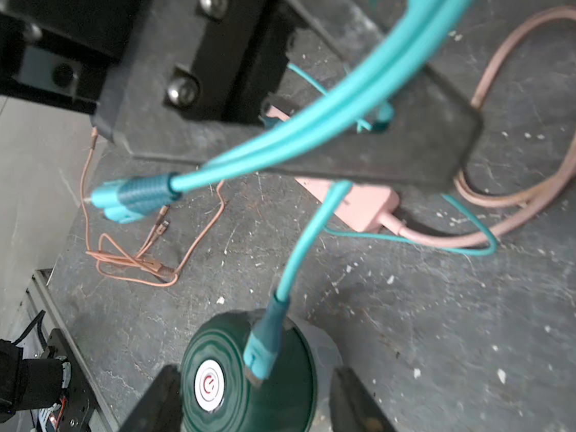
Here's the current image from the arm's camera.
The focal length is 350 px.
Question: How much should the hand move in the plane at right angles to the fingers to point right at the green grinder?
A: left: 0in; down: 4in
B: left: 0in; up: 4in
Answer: A: left: 0in; down: 4in

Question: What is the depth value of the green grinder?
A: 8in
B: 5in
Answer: A: 8in

